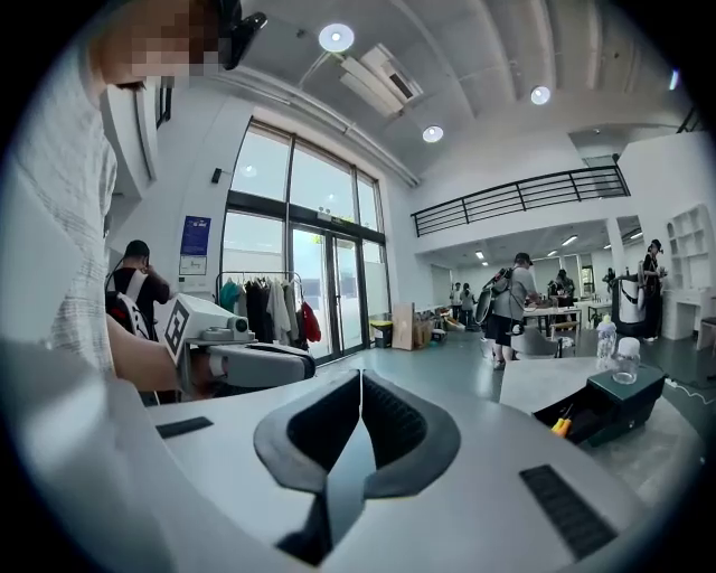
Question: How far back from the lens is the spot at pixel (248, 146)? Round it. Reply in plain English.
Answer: The camera is separated from the spot at pixel (248, 146) by 209 cm.

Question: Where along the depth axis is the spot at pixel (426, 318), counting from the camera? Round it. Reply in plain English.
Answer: From the look of it, the spot at pixel (426, 318) is 438 cm from the camera.

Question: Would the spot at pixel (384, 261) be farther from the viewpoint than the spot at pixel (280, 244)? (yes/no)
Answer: Yes.

